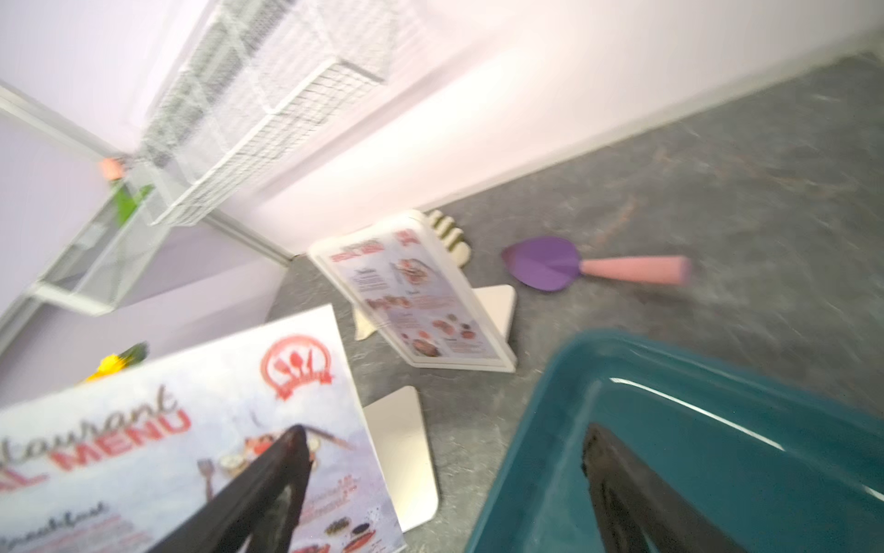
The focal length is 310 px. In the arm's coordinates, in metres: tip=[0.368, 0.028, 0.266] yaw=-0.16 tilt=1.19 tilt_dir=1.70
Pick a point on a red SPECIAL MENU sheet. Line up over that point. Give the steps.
Red SPECIAL MENU sheet: pixel (121, 452)
Spot straight below the gripper: (616, 489)
Offset right in the picture ≈ -0.132 m
Offset up in the picture ≈ 0.002 m
Picture right, in the arm's axes = (cos(yaw), sin(yaw)) = (cos(-0.16), sin(-0.16)) = (0.987, -0.159)
Picture up, in the arm's axes = (-sin(yaw), cos(yaw)) = (0.159, 0.987)
Move = offset right × picture right + offset up × picture up = -0.132 × (0.987, -0.159) + 0.002 × (0.159, 0.987) = (-0.130, 0.023) m
Target = tip + move = (0.368, 0.028) + (-0.130, 0.023) = (0.238, 0.051) m
Length of the move = √((-0.130)² + 0.023²) = 0.132 m
Lined up before the move (within 0.02 m)? 0.132 ≥ 0.02, so no
